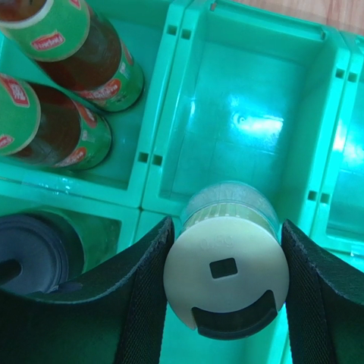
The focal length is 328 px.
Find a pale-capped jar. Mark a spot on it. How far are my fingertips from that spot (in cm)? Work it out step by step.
Where the fingertips would meet: at (228, 225), depth ≈ 14.9 cm
Pale-capped jar: at (227, 282), depth ≈ 11.4 cm
Ahead = object depth - fingertip depth = 11.4 - 14.9 = -3.5 cm
Right of the fingertips ≈ 0.0 cm
Down from the fingertips ≈ 1.5 cm
Straight-line distance = √(ahead² + right² + down²) = √((-3.5)² + 0.0² + 1.5²) = 3.8 cm
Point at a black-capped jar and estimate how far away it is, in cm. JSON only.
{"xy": [16, 246], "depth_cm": 18.7}
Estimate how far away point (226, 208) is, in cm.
12.1
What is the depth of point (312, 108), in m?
0.26
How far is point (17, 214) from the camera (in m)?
0.19
